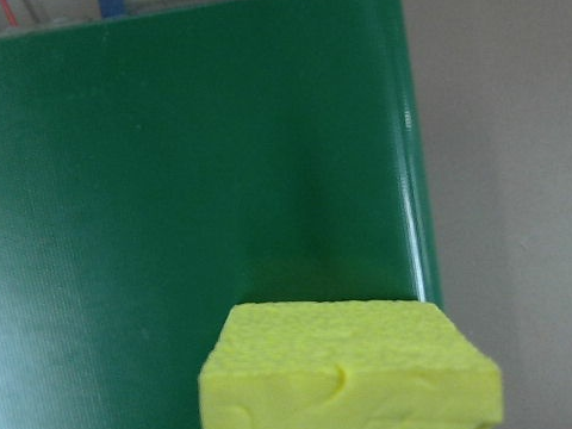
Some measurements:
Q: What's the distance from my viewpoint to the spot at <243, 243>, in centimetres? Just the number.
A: 15.7
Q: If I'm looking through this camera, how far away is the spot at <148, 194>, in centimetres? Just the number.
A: 15.7
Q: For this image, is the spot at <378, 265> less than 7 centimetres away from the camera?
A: No
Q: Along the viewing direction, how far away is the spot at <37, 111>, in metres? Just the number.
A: 0.155
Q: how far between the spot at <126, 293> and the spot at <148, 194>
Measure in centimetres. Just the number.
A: 3.0
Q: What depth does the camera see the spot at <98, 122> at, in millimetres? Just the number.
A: 154
